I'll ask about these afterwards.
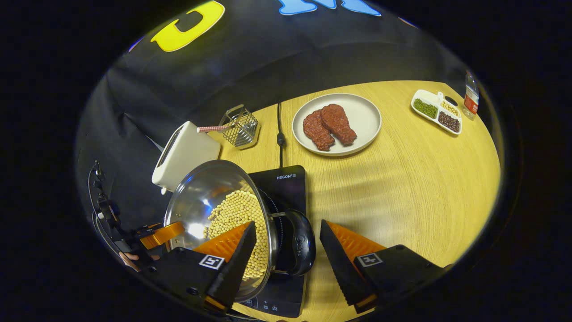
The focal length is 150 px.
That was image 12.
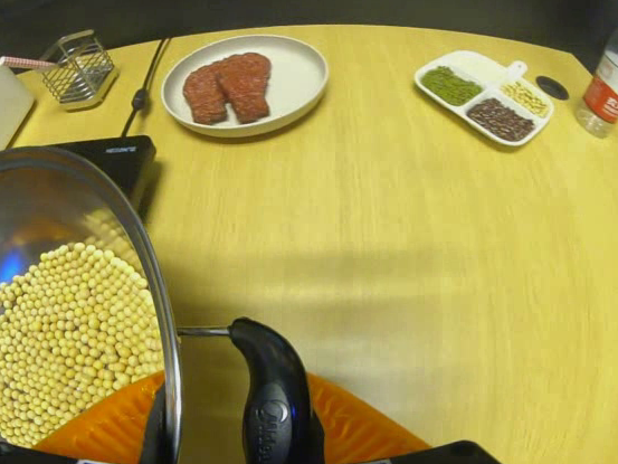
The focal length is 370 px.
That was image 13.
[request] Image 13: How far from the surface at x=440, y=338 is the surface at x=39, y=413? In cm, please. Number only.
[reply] 28.9
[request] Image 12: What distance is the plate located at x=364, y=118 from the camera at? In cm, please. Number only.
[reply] 29.1
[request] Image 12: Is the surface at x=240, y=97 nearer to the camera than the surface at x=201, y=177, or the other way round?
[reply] surface at x=201, y=177
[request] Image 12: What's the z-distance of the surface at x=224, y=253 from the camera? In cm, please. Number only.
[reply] 7.9
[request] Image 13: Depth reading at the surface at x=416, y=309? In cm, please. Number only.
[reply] 28.0
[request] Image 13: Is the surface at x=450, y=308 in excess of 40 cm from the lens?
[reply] nope
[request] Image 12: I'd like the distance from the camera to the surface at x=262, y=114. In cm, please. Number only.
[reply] 49.5
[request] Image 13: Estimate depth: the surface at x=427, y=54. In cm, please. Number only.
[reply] 46.7
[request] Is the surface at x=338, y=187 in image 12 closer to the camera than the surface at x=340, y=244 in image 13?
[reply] yep
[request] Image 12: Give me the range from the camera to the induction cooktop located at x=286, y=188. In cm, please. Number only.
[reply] 22.2
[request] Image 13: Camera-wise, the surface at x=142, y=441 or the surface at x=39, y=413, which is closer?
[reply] surface at x=142, y=441
